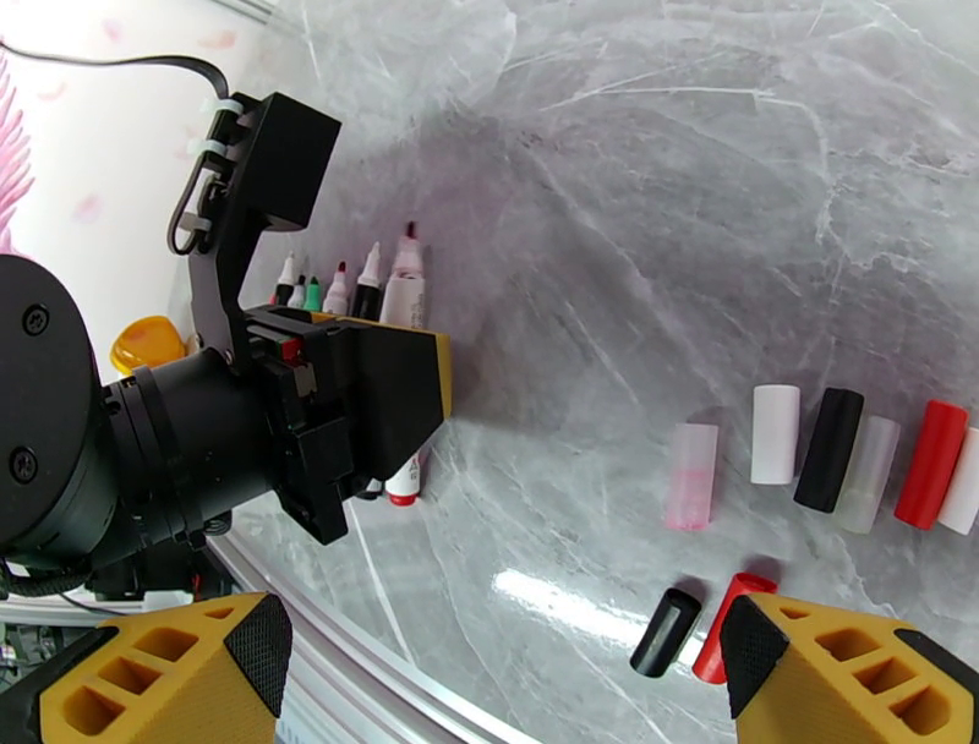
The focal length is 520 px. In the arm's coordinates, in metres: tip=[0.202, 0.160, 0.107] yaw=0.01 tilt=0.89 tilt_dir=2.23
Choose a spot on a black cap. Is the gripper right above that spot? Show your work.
Black cap: pixel (678, 611)
Going straight down, the gripper lands at: (682, 553)
Error right in the image: about 0.003 m
Error up in the image: about -0.019 m
Image right, in the arm's axes = (cos(yaw), sin(yaw)) = (cos(0.01), sin(0.01)) = (1.000, 0.010)
Image up, in the arm's axes = (-sin(yaw), cos(yaw)) = (-0.010, 1.000)
Move = error right * image right + error up * image up = 0.003 * (1.000, 0.010) + (-0.019) * (-0.010, 1.000) = (0.003, -0.019) m
Goal = tip + move = (0.202, 0.160) + (0.003, -0.019) = (0.205, 0.141) m
Length of the move = sqrt(0.003^2 + (-0.019)^2) = 0.019 m
Lined up (within 0.02 m)? 0.019 < 0.02, so yes
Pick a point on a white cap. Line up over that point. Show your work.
White cap: pixel (776, 401)
Going straight down, the gripper lands at: (682, 553)
Error right in the image: about 0.038 m
Error up in the image: about 0.050 m
Image right, in the arm's axes = (cos(yaw), sin(yaw)) = (cos(0.01), sin(0.01)) = (1.000, 0.010)
Image up, in the arm's axes = (-sin(yaw), cos(yaw)) = (-0.010, 1.000)
Move = error right * image right + error up * image up = 0.038 * (1.000, 0.010) + 0.050 * (-0.010, 1.000) = (0.037, 0.050) m
Goal = tip + move = (0.202, 0.160) + (0.037, 0.050) = (0.239, 0.210) m
Length of the move = sqrt(0.037^2 + 0.050^2) = 0.062 m
Lined up already (within 0.02 m)? 0.062 >= 0.02, so no
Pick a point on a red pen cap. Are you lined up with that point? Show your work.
Red pen cap: pixel (915, 499)
Going straight down, the gripper lands at: (682, 553)
Error right in the image: about 0.085 m
Error up in the image: about 0.014 m
Image right, in the arm's axes = (cos(yaw), sin(yaw)) = (cos(0.01), sin(0.01)) = (1.000, 0.010)
Image up, in the arm's axes = (-sin(yaw), cos(yaw)) = (-0.010, 1.000)
Move = error right * image right + error up * image up = 0.085 * (1.000, 0.010) + 0.014 * (-0.010, 1.000) = (0.085, 0.015) m
Goal = tip + move = (0.202, 0.160) + (0.085, 0.015) = (0.287, 0.175) m
Length of the move = sqrt(0.085^2 + 0.015^2) = 0.086 m
Lined up (within 0.02 m)? 0.086 >= 0.02, so no
